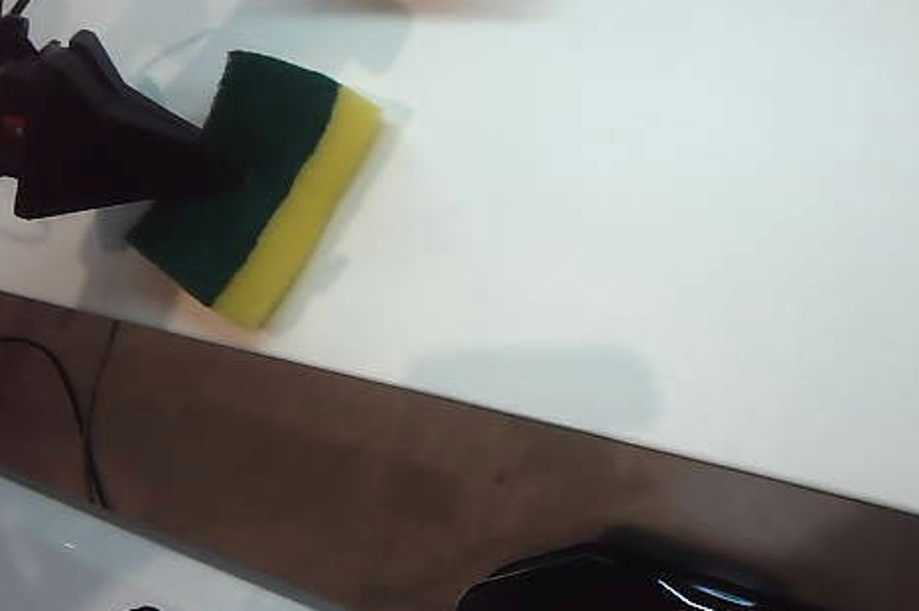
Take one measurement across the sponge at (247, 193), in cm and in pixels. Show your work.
Actual size ~ 10.1 cm
Edges: (191, 294), (316, 73)
Size in the image = sqrt((316 - 191)**2 + (294 - 73)**2) = 254 px
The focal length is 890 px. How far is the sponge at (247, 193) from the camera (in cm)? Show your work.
Distance from the camera = focal length * actual size / size in the image = 890 * 10.1 / 254 = 35.4 cm
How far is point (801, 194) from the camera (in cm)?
28.8
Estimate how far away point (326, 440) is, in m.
1.322
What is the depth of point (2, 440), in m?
1.644
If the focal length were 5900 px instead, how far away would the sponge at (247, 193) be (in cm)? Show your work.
Distance from the camera = focal length * actual size / size in the image = 5900 * 10.1 / 254 = 234.6 cm
